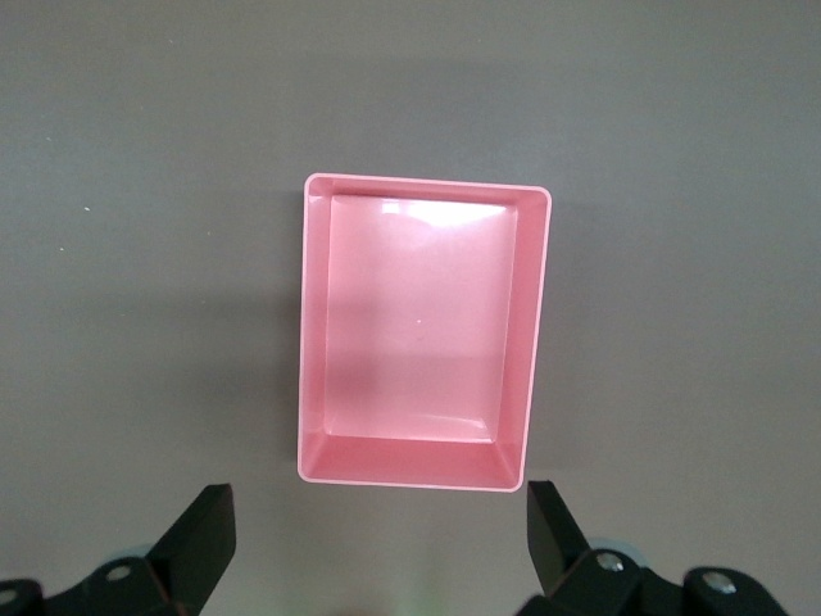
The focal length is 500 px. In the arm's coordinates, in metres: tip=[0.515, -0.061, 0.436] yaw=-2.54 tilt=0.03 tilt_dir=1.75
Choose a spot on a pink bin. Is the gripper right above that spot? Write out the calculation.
Pink bin: at (417, 321)
Going straight down, the gripper lands at: (405, 306)
Error right in the picture: about 0.014 m
Error up in the picture: about -0.018 m
Picture right, in the arm's axes = (cos(yaw), sin(yaw)) = (cos(-2.54), sin(-2.54)) = (-0.824, -0.566)
Picture up, in the arm's axes = (-sin(yaw), cos(yaw)) = (0.566, -0.824)
Move = error right * picture right + error up * picture up = 0.014 * (-0.824, -0.566) + (-0.018) * (0.566, -0.824) = (-0.022, 0.007) m
Target = tip + move = (0.515, -0.061) + (-0.022, 0.007) = (0.493, -0.054) m
Distance to move = sqrt((-0.022)^2 + 0.007^2) = 0.023 m
Lined up (within 0.02 m)? 0.023 >= 0.02, so no
